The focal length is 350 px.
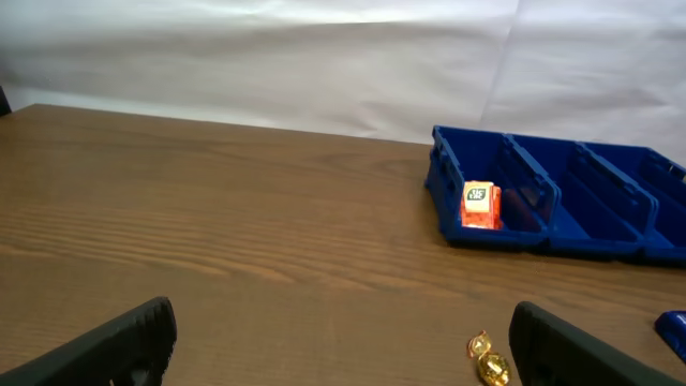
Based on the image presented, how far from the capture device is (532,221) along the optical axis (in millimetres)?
366

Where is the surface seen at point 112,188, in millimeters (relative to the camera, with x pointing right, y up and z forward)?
(-272, 7, 421)

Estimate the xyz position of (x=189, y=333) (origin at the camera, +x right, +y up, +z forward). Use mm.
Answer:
(-113, -108, 267)

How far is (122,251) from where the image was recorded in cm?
33.4

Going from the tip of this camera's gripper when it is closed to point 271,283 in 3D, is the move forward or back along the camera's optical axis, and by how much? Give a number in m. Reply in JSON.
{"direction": "forward", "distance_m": 0.220}

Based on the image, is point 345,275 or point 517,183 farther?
point 517,183

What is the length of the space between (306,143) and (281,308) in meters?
0.338

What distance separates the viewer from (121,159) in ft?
1.579

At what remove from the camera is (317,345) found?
0.268 meters

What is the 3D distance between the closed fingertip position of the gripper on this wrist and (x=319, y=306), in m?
0.213

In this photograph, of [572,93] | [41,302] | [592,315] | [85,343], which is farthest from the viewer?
[572,93]

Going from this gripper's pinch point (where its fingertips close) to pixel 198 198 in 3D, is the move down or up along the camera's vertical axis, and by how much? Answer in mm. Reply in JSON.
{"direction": "up", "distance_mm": 30}

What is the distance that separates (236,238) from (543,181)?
1.064ft

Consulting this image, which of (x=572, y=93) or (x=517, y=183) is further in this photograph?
(x=572, y=93)

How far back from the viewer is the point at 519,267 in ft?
1.187

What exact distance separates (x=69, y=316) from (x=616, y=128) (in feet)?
2.478

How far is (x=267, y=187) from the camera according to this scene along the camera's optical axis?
0.455 meters

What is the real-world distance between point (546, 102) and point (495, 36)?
0.454ft

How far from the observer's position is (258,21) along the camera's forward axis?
1.692 feet

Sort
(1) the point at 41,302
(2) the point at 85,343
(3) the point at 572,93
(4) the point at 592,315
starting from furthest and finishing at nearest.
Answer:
(3) the point at 572,93 > (4) the point at 592,315 > (1) the point at 41,302 > (2) the point at 85,343

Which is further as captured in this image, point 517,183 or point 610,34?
point 610,34

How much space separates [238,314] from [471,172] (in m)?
0.356

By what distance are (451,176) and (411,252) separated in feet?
0.313

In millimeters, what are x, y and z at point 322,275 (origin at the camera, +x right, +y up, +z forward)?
(-13, -77, 331)

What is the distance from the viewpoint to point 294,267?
336 millimetres

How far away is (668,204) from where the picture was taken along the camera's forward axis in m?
0.411

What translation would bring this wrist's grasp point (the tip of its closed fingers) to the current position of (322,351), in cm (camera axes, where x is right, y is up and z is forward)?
(-1.0, -8.4, 16.7)
